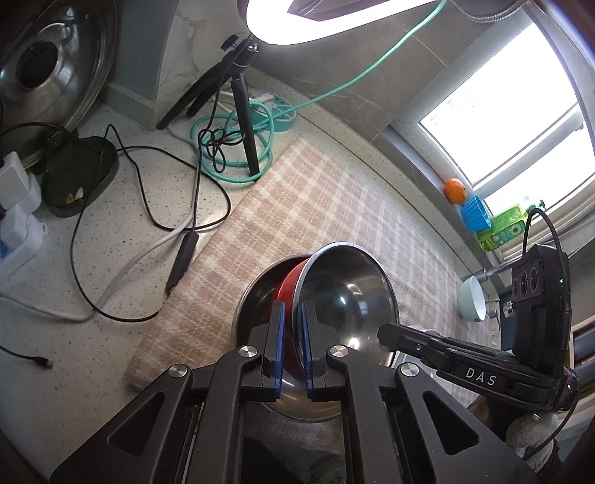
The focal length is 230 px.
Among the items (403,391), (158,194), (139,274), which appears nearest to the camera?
(403,391)

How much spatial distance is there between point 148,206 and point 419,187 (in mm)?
600

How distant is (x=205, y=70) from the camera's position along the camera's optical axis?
0.996ft

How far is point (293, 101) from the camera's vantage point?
0.465 metres

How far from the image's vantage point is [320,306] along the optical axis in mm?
173

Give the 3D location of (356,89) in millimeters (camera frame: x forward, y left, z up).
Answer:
(405, -140, 348)

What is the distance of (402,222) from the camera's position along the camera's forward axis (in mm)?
441

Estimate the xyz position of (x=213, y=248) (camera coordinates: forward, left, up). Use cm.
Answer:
(23.2, 8.4, -0.1)

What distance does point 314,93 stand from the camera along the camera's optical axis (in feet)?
1.460

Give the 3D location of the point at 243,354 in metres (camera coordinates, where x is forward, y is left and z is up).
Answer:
(0.077, 0.019, -0.040)

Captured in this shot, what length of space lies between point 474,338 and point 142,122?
884 millimetres

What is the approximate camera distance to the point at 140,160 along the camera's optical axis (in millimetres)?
260

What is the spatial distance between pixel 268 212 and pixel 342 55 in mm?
392

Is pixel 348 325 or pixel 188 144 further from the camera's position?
pixel 188 144

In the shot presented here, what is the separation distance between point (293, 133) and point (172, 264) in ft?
1.194

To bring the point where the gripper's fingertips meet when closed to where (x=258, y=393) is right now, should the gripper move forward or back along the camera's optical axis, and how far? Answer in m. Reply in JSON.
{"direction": "back", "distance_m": 0.065}

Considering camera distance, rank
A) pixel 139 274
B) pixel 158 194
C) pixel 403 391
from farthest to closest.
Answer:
pixel 158 194
pixel 139 274
pixel 403 391

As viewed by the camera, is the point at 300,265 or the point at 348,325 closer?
the point at 300,265

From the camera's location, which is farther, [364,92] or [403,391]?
[364,92]

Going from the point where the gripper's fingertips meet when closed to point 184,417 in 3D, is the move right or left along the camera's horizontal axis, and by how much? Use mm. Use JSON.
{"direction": "left", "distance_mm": 35}

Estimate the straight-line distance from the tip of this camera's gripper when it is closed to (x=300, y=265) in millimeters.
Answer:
28

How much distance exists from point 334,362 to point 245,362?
0.032 metres

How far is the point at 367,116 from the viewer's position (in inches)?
17.57

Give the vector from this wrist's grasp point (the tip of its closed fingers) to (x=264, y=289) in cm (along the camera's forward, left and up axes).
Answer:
(4.3, 2.2, 0.3)

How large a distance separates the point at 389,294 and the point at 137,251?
0.267 meters

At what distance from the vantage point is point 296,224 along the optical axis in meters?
0.300

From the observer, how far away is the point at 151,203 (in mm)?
248
